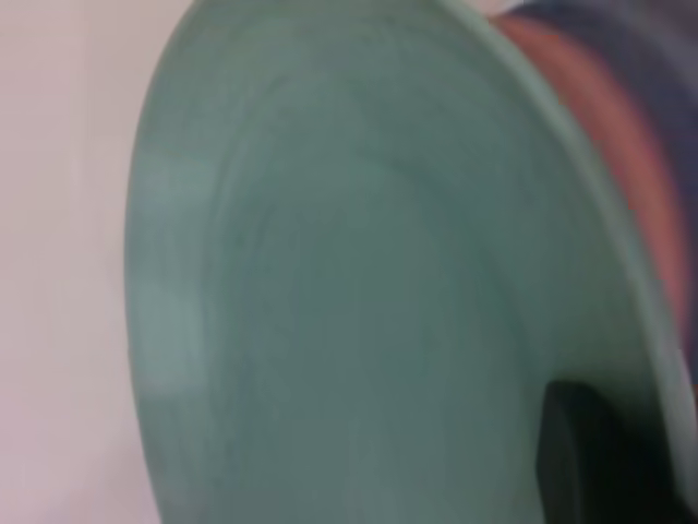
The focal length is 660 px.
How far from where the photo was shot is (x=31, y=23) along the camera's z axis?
34.4 centimetres

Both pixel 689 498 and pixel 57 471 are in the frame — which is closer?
pixel 689 498

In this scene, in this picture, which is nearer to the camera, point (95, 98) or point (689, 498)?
point (689, 498)

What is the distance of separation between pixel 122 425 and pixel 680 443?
32.1cm

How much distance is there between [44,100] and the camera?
0.35m

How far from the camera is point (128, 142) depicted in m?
0.36

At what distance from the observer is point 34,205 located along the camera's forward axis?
34.9 cm

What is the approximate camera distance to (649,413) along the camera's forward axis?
116 mm

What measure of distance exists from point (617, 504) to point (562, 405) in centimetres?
2.9

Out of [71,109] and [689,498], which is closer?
[689,498]

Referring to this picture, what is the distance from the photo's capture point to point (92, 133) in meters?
0.35

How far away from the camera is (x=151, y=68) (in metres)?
0.36

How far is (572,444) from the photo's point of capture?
0.10 metres

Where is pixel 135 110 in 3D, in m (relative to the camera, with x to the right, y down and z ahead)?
(-0.112, -0.085, 0.361)

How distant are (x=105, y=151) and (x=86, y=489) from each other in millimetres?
185

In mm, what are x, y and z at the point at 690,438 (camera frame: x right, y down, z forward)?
(55, 27, 106)

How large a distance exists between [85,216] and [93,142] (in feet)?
0.13

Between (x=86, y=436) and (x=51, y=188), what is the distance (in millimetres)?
135

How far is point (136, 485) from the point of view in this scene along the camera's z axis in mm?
374

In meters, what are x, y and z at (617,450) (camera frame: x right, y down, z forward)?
(0.041, 0.027, 0.099)
